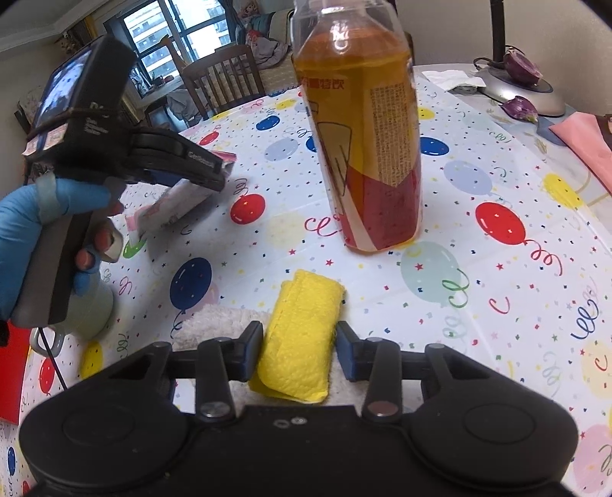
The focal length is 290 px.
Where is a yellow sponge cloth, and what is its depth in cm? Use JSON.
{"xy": [294, 363], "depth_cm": 12.5}
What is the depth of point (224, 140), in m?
0.39
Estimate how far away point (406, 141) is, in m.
0.13
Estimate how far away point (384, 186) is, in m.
0.15
